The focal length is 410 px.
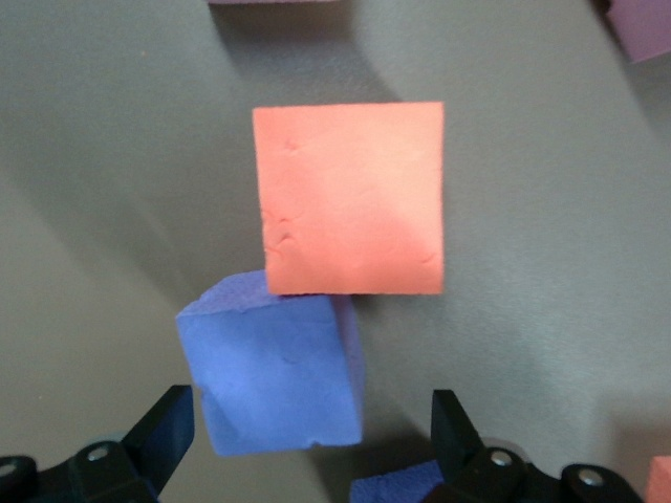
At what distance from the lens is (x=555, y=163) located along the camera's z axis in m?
0.179

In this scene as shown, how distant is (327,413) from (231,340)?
0.146ft

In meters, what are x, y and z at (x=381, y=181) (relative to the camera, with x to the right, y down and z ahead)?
(0.013, -0.023, 0.129)

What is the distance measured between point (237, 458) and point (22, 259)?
0.157 meters

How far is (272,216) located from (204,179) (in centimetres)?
7.6

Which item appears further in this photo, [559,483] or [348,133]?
[348,133]

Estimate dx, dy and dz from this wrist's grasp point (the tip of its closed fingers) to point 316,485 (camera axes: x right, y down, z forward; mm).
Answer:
(-3, 68, 65)

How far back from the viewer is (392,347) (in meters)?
0.206

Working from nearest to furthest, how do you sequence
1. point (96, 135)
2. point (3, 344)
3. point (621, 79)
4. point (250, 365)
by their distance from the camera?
point (250, 365) < point (621, 79) < point (96, 135) < point (3, 344)

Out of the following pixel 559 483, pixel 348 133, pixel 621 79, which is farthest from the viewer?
pixel 621 79

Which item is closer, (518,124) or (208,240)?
(518,124)

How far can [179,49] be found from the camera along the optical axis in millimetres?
180

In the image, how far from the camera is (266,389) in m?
0.149

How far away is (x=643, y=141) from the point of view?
6.88 inches

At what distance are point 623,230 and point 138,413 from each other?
26.6 centimetres

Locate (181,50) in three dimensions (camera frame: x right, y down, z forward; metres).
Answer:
(-0.070, -0.092, 0.180)

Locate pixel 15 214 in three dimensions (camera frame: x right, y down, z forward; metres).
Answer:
(-0.164, -0.021, 0.204)

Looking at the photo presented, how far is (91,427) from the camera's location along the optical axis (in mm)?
231

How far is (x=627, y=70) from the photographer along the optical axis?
169mm

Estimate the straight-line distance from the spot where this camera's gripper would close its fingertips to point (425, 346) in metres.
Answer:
0.069

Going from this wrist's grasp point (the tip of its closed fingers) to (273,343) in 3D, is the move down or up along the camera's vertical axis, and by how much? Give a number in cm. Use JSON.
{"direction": "up", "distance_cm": 3.1}

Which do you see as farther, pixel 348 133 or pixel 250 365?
pixel 250 365

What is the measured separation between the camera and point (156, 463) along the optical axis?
0.399 feet

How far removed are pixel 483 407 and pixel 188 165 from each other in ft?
0.627

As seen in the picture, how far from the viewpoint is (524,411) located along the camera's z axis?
20.9cm

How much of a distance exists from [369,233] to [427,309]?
0.271 ft

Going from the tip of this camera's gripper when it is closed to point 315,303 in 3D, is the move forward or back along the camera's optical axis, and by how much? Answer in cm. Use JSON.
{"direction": "back", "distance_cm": 2.4}
